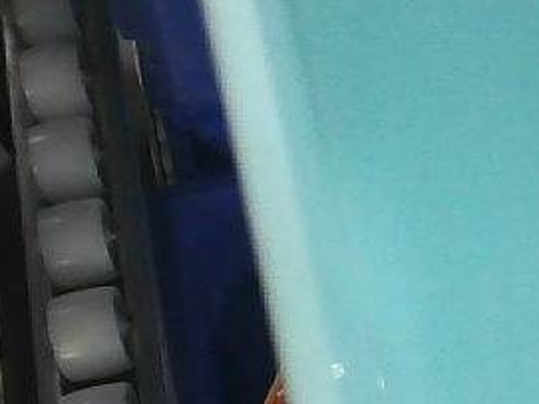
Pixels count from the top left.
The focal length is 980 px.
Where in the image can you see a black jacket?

Not in the image.

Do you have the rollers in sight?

Yes.

